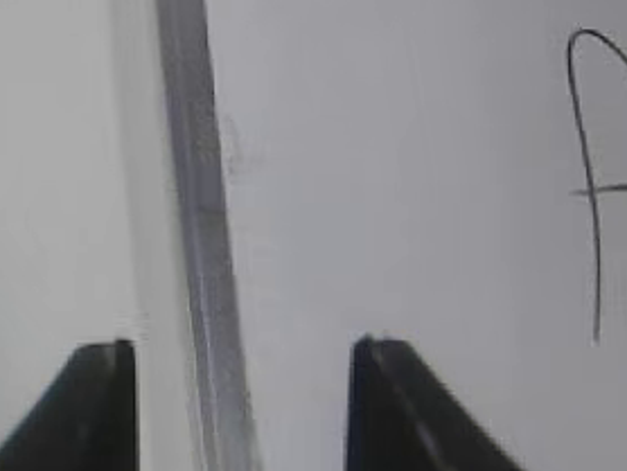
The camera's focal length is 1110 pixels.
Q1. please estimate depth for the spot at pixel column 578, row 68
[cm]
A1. 39.0

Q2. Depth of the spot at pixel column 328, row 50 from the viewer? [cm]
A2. 38.0

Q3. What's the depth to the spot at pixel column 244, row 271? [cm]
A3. 37.8

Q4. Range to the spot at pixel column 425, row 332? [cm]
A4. 38.6

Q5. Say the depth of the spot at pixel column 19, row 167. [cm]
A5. 36.9

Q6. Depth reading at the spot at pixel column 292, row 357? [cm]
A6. 38.1

